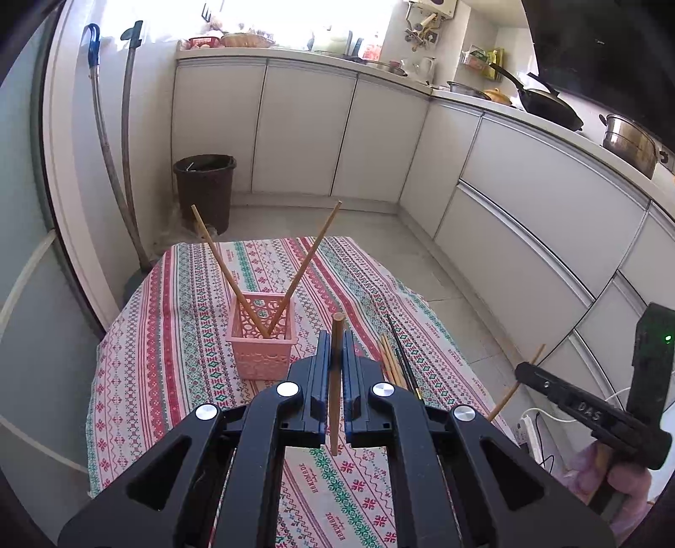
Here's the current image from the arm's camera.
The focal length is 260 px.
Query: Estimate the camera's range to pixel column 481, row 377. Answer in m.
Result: Looks like 0.704 m.
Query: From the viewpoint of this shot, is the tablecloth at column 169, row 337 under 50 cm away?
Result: Yes
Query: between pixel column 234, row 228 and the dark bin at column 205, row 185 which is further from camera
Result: Pixel column 234, row 228 is more distant.
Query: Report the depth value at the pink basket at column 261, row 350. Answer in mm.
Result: I'd estimate 273 mm.
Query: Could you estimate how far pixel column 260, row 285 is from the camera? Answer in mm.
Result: Around 454 mm.
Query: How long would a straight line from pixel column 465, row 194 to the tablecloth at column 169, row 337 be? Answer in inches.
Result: That's roughly 42.3 in.
